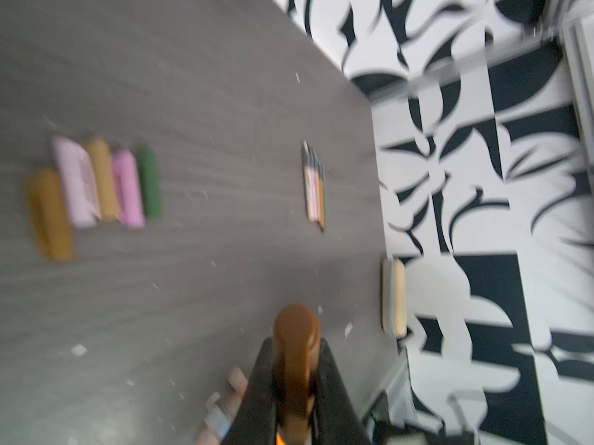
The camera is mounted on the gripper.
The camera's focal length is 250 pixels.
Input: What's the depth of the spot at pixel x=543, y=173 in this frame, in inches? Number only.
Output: 23.1
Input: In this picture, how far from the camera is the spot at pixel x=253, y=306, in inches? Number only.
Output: 12.4
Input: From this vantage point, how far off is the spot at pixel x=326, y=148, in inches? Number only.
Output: 20.1
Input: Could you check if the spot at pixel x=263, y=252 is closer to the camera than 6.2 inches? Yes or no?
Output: no
